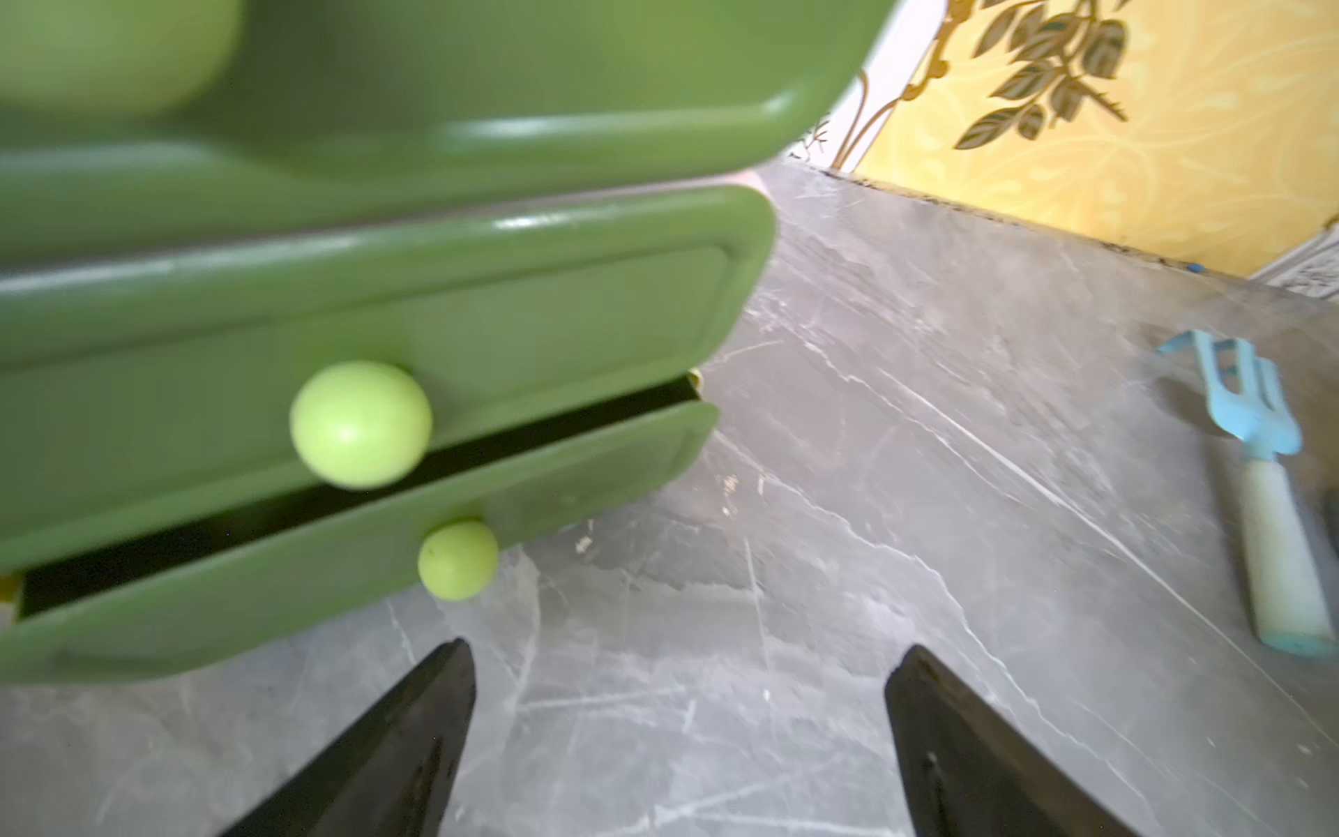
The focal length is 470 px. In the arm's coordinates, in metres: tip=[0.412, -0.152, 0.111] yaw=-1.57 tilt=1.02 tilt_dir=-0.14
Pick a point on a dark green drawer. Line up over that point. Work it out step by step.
Dark green drawer: at (541, 309)
Spot straight below the gripper: (614, 684)
Error right in the image: about -0.034 m
Error up in the image: about 0.063 m
Image right, in the arm's axes = (cos(yaw), sin(yaw)) = (cos(-1.57), sin(-1.57)) = (0.001, -1.000)
Image up, in the arm's axes = (-sin(yaw), cos(yaw)) = (1.000, 0.001)
Move = error right * image right + error up * image up = -0.034 * (0.001, -1.000) + 0.063 * (1.000, 0.001) = (0.063, 0.034) m
New position = tip + move = (0.412, -0.152) + (0.063, 0.034) = (0.475, -0.118) m
Distance to move = sqrt(0.063^2 + 0.034^2) = 0.072 m
Already lined up (within 0.02 m)? 0.072 >= 0.02, so no
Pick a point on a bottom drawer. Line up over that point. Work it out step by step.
Bottom drawer: at (155, 605)
Spot straight below the gripper: (614, 684)
Error right in the image: about -0.120 m
Error up in the image: about 0.013 m
Image right, in the arm's axes = (cos(yaw), sin(yaw)) = (cos(-1.57), sin(-1.57)) = (0.001, -1.000)
Image up, in the arm's axes = (-sin(yaw), cos(yaw)) = (1.000, 0.001)
Move = error right * image right + error up * image up = -0.120 * (0.001, -1.000) + 0.013 * (1.000, 0.001) = (0.013, 0.120) m
New position = tip + move = (0.412, -0.152) + (0.013, 0.120) = (0.425, -0.032) m
Distance to move = sqrt(0.013^2 + 0.120^2) = 0.121 m
Already lined up (within 0.02 m)? 0.121 >= 0.02, so no
